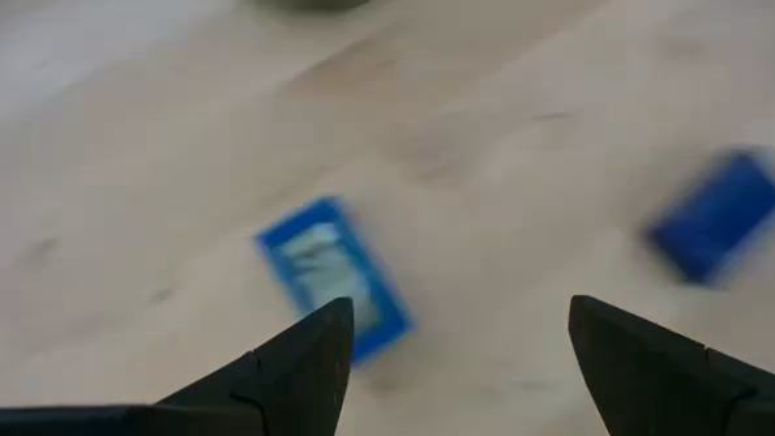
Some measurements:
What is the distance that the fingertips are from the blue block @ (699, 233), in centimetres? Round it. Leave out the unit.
13

